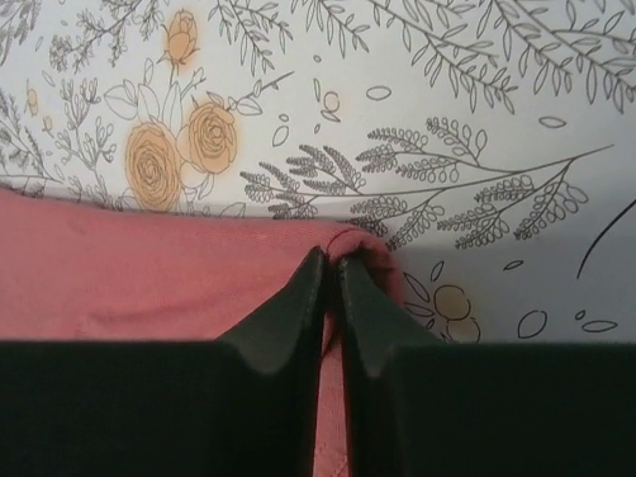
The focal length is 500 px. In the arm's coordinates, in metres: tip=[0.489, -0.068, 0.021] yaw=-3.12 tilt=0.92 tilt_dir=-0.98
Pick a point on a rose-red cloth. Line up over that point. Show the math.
Rose-red cloth: at (24, 268)
Going straight down, the gripper lands at: (344, 251)
Offset right in the picture ≈ -0.235 m
Offset up in the picture ≈ -0.048 m
Picture right, in the arm's axes = (cos(yaw), sin(yaw)) = (cos(-3.12), sin(-3.12)) = (-1.000, -0.022)
Picture up, in the arm's axes = (-sin(yaw), cos(yaw)) = (0.022, -1.000)
Move = offset right × picture right + offset up × picture up = -0.235 × (-1.000, -0.022) + (-0.048) × (0.022, -1.000) = (0.234, 0.053) m
Goal = tip + move = (0.489, -0.068) + (0.234, 0.053) = (0.723, -0.015) m
Distance to move = √(0.234² + 0.053²) = 0.240 m
Lined up before moving (within 0.02 m)? 0.240 ≥ 0.02, so no
